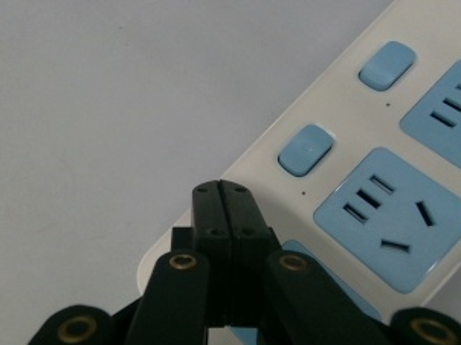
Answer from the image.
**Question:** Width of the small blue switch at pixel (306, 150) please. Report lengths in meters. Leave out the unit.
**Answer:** 0.012

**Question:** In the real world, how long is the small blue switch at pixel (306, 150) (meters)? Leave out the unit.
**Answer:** 0.019

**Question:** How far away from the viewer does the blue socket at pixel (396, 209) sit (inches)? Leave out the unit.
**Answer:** 3.9

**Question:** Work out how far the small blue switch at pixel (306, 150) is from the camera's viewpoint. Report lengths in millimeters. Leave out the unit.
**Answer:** 109

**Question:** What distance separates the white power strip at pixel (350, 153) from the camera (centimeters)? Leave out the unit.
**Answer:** 10.8

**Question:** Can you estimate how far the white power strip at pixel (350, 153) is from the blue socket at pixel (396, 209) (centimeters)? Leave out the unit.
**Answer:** 2.2

